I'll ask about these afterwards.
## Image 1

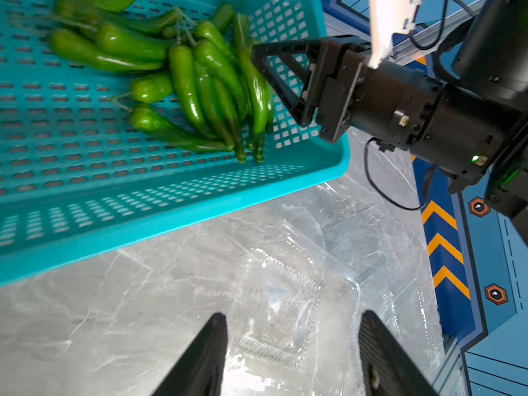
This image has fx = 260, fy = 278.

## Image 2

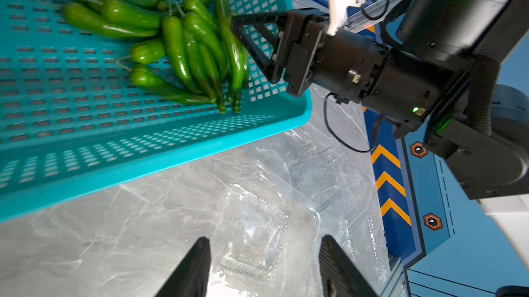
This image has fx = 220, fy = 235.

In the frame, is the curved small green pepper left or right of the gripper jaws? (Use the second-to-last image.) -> left
